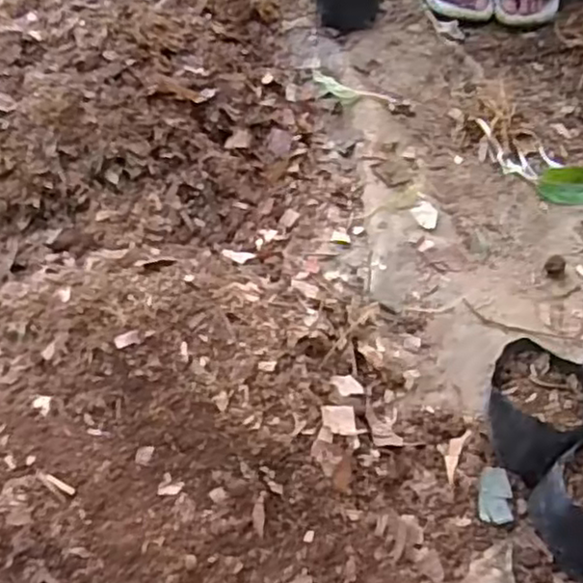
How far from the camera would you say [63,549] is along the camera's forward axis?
62.7cm

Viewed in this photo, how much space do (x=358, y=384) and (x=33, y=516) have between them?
1.200ft

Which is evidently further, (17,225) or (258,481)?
(17,225)

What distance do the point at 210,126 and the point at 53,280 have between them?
32.8 centimetres

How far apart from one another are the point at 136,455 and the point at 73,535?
98 mm

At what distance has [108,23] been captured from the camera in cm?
97.1

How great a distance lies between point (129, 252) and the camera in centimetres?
86.8

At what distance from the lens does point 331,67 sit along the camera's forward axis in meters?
1.17

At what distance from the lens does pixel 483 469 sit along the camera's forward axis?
2.341ft

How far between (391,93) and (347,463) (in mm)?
669

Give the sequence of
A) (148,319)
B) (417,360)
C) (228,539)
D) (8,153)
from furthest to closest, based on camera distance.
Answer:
(8,153)
(417,360)
(148,319)
(228,539)

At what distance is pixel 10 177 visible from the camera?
36.41 inches

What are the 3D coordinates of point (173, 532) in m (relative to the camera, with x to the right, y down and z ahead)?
(-0.112, 0.229, 0.657)

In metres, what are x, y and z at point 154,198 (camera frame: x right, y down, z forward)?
(-0.193, -0.131, 0.963)

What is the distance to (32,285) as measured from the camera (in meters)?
0.85

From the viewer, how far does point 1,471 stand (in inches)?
26.08

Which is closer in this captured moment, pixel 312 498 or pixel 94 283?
pixel 312 498

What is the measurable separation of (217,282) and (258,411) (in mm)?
172

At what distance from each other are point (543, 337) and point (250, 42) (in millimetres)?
729

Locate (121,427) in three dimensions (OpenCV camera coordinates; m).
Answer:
(-0.175, 0.140, 0.711)

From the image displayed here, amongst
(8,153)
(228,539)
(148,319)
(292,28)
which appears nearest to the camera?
(228,539)

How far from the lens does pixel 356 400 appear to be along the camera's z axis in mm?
762

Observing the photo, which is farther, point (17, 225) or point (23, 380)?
point (17, 225)
